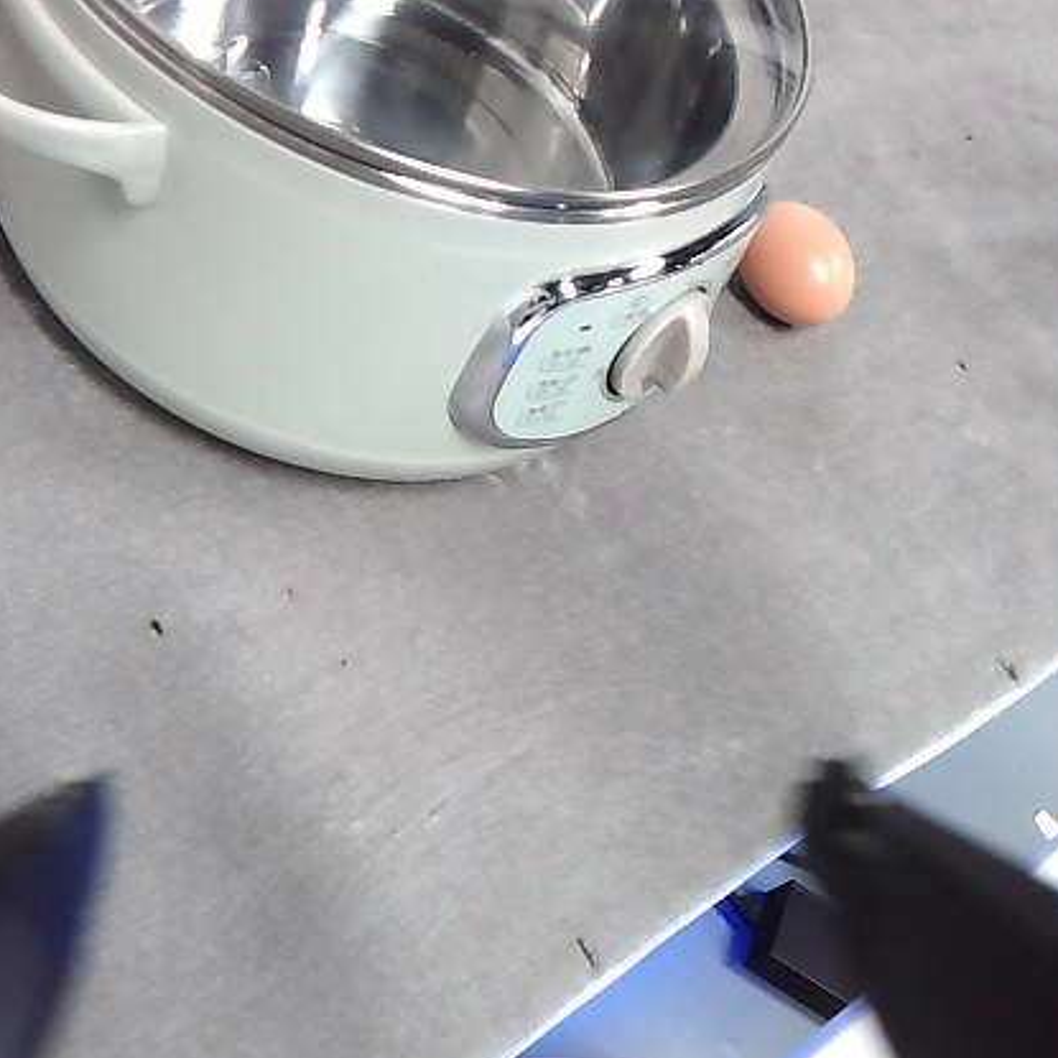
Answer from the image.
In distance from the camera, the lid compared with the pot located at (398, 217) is farther.
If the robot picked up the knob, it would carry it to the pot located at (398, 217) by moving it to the left in the frame.
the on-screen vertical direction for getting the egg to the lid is up
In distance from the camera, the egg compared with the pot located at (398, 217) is farther.
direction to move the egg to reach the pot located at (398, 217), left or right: left
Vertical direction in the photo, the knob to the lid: up.
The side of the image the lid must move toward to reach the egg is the right.
